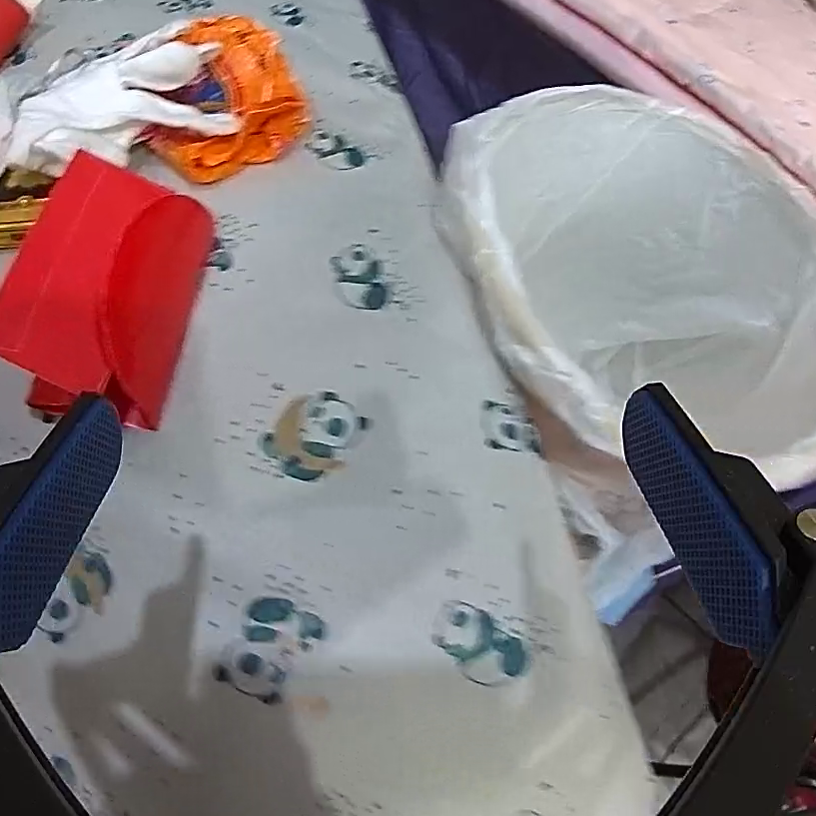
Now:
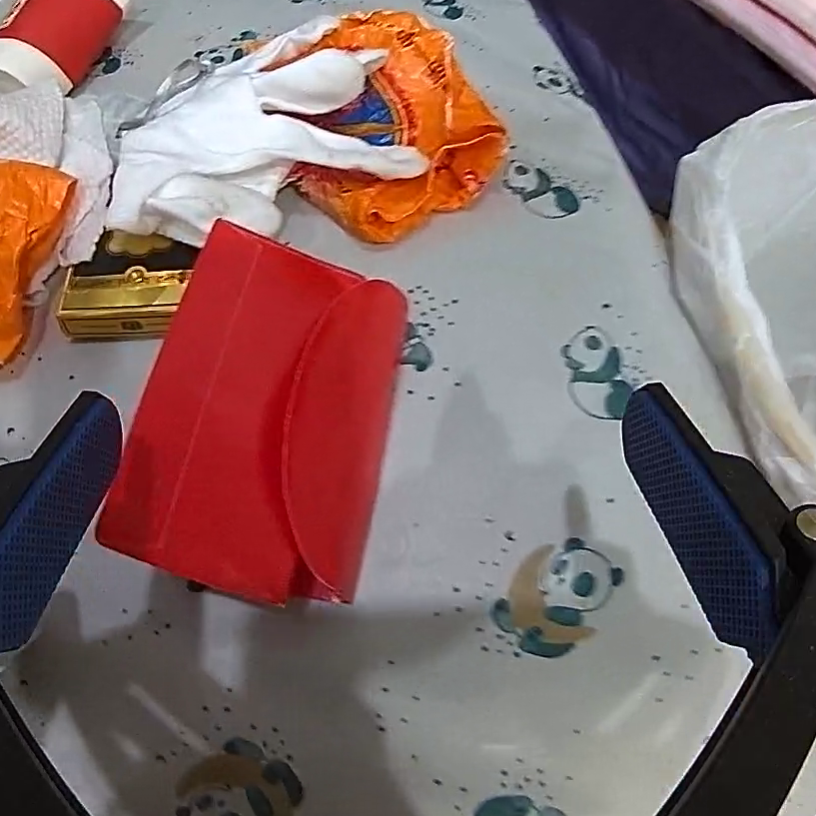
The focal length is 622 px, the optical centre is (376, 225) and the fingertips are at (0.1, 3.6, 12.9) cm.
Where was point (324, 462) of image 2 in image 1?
[141, 328]
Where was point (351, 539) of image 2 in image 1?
[158, 383]
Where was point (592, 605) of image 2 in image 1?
[342, 444]
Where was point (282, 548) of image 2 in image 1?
[107, 383]
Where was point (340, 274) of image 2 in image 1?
[157, 189]
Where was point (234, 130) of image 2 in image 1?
[102, 99]
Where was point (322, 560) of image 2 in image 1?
[136, 396]
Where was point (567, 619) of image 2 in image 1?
[321, 452]
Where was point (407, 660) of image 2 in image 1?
[195, 475]
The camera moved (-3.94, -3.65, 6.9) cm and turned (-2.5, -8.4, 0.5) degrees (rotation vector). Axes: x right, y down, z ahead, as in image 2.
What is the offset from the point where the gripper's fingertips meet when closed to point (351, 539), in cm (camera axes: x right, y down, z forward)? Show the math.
Same point in image 1: (158, 383)
Lens distortion: too large to triangulate
Depth by eye ≈ 14.3 cm
Right of the camera ≈ -0.6 cm
Down from the camera ≈ 8.0 cm
From the fingertips = (right, down, depth) - fingertips = (-0.6, 8.0, 14.3) - (0.1, 3.6, 12.9) = (-0.7, 4.4, 1.4) cm
Would closing now pinch that exact spot? no
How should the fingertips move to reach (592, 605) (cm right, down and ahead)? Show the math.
Same point in image 1: (342, 444)
Lens distortion: too large to triangulate
Depth by eye ≈ 13.7 cm
Right of the camera ≈ 5.8 cm
Down from the camera ≈ 10.2 cm
From the fingertips = (right, down, depth) - fingertips = (5.8, 10.2, 13.7) - (0.1, 3.6, 12.9) = (5.7, 6.6, 0.8) cm
Would closing now pinch that exact spot? no
